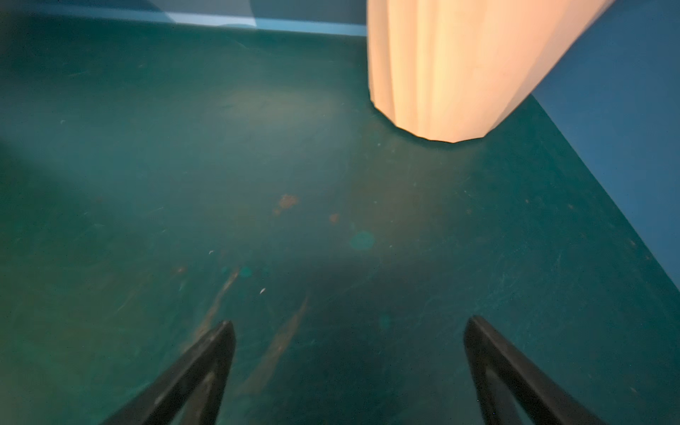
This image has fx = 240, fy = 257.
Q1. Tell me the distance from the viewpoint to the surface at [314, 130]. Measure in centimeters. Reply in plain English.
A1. From the lens, the surface at [314, 130] is about 24.8 cm away.

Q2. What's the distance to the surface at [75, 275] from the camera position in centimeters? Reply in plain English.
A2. From the lens, the surface at [75, 275] is about 15.5 cm away.

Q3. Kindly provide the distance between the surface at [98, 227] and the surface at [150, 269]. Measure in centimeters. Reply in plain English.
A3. The straight-line distance between the surface at [98, 227] and the surface at [150, 269] is 5.7 cm.

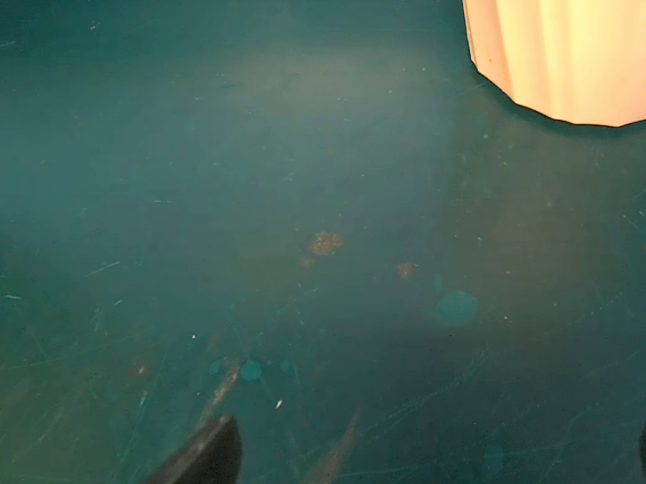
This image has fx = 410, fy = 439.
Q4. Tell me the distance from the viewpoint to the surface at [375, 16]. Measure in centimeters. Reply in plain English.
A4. From the lens, the surface at [375, 16] is about 30.1 cm away.

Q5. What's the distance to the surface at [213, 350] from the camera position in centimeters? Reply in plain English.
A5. From the lens, the surface at [213, 350] is about 19.0 cm away.

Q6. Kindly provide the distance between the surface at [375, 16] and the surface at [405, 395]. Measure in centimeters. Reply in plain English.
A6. The straight-line distance between the surface at [375, 16] and the surface at [405, 395] is 25.7 cm.

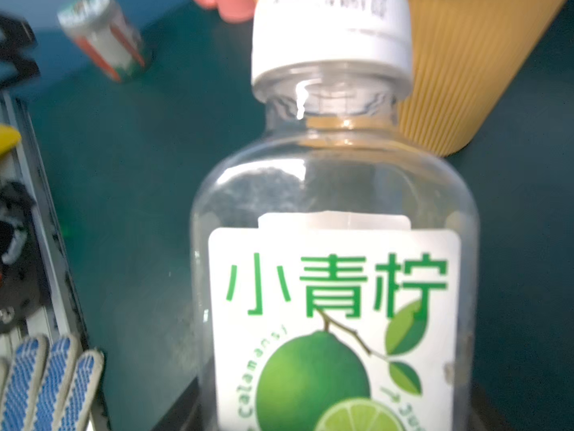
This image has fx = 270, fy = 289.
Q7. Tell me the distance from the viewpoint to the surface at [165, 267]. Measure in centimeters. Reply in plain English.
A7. From the lens, the surface at [165, 267] is about 32.3 cm away.

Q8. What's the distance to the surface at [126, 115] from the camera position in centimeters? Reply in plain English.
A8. From the lens, the surface at [126, 115] is about 44.3 cm away.

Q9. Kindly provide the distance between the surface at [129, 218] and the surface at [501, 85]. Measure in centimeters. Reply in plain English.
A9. The straight-line distance between the surface at [129, 218] and the surface at [501, 85] is 41.6 cm.

